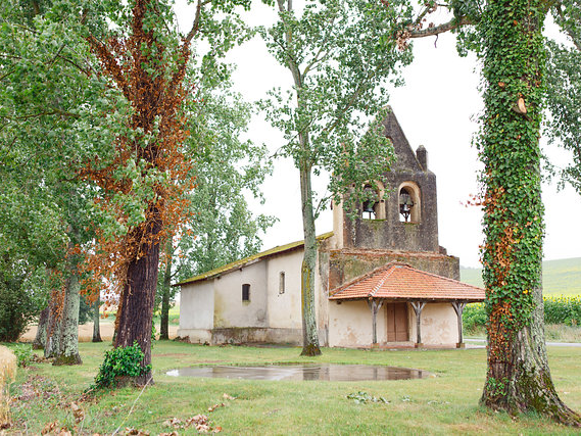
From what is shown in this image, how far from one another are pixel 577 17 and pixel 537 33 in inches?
65.7

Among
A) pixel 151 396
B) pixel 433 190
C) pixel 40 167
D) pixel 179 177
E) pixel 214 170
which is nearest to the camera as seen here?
pixel 151 396

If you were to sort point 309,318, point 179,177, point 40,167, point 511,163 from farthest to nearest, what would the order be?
point 309,318 > point 40,167 > point 179,177 > point 511,163

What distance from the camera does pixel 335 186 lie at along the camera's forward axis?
20287mm

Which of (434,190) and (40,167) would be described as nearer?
(40,167)

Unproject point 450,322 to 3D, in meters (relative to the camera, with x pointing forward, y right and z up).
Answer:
(26.60, 8.34, -5.42)

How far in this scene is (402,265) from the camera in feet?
85.7

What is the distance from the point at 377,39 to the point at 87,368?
15.1 m

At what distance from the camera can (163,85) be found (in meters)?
10.7

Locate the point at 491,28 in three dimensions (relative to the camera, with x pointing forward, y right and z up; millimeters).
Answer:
(8049, 3167, 2990)

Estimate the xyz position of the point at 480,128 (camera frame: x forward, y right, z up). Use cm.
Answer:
(832, 309, 146)

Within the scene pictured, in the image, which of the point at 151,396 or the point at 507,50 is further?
the point at 151,396

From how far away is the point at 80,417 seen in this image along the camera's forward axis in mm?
7565

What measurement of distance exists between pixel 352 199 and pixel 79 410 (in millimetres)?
14849

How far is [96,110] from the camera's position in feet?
32.7

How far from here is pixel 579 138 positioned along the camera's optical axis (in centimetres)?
1982

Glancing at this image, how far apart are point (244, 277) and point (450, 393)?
75.2 feet

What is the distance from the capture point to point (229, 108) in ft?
109

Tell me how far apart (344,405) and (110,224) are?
499 centimetres

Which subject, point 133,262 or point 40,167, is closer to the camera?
point 133,262

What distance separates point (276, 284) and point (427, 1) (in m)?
22.7

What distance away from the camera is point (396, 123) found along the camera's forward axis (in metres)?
27.6

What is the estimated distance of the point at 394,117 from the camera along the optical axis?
2761 centimetres
